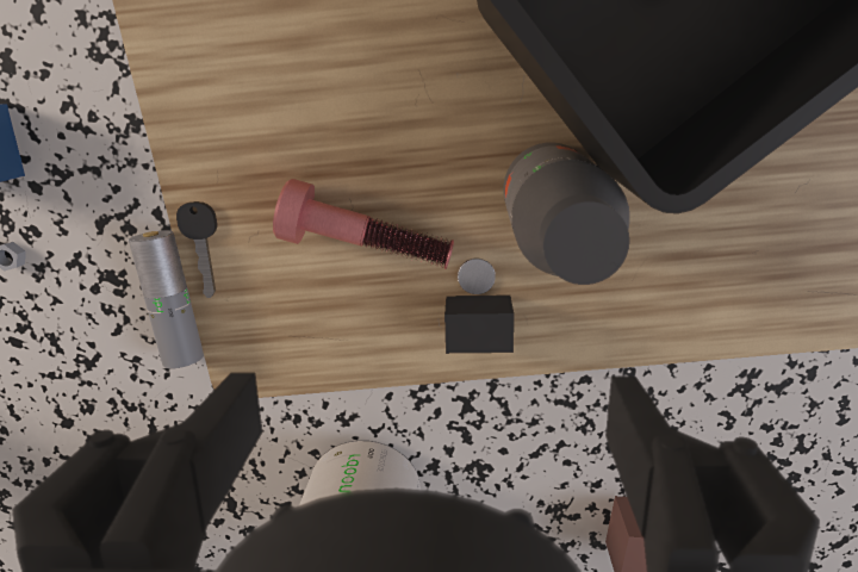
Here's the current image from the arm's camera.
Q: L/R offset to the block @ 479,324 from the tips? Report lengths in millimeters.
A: 14 millimeters right
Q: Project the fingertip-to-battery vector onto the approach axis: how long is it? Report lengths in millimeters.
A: 148 millimeters
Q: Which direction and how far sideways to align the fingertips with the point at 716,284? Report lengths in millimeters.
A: 141 millimeters right
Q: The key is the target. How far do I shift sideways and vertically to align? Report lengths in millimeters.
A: 130 millimeters left, then 2 millimeters up
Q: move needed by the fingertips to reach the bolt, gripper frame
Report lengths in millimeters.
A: 50 millimeters left, then 11 millimeters up, then 146 millimeters forward
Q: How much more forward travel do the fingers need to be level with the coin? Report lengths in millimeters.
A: 167 millimeters
